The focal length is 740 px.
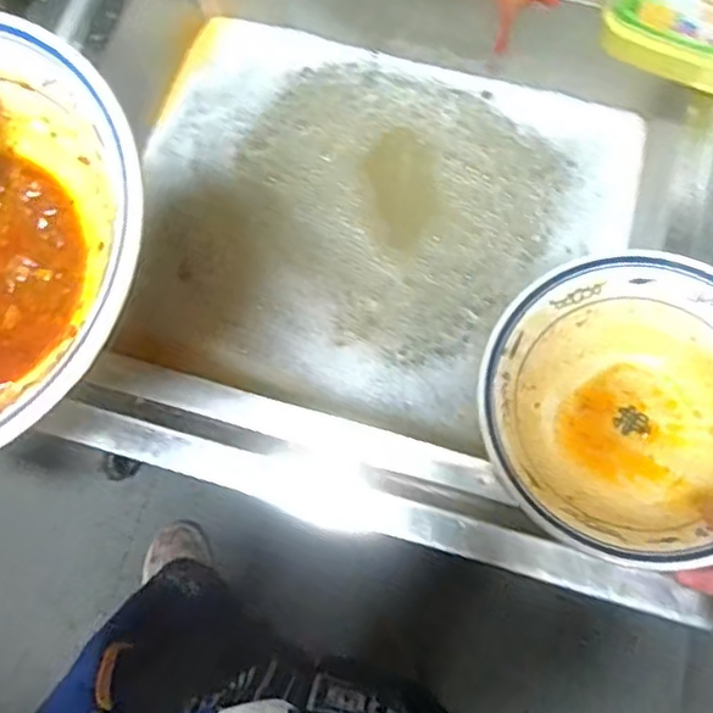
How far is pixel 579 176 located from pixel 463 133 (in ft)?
0.413

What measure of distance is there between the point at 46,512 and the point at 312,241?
0.779m

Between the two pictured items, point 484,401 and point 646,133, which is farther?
point 646,133

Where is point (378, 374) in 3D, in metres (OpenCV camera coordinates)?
(0.021, 0.016, 0.696)

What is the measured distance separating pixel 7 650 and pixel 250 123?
0.975 metres

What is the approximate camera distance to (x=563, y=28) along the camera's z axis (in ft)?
2.306

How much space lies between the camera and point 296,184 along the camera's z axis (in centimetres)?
73.7

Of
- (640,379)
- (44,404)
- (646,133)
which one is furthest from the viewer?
(646,133)

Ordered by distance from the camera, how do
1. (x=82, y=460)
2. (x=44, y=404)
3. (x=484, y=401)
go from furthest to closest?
(x=82, y=460) → (x=484, y=401) → (x=44, y=404)

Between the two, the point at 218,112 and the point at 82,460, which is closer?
the point at 218,112

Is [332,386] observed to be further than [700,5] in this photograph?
Yes

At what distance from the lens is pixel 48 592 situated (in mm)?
1257

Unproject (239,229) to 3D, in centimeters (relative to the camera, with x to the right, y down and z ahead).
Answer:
(-11.2, -12.3, 71.0)

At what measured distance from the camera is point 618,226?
0.716 meters

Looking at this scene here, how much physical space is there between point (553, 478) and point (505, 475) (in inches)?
2.18

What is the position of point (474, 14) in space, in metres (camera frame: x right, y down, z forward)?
(0.133, -0.386, 0.804)

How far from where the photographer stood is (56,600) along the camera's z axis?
1263 mm

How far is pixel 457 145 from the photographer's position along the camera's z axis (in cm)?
74.6

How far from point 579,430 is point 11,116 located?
1.301 ft

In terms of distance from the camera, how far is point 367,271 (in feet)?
2.364

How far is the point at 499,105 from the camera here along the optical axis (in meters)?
0.757

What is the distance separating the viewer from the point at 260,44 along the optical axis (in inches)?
31.75

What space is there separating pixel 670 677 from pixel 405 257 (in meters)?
0.902
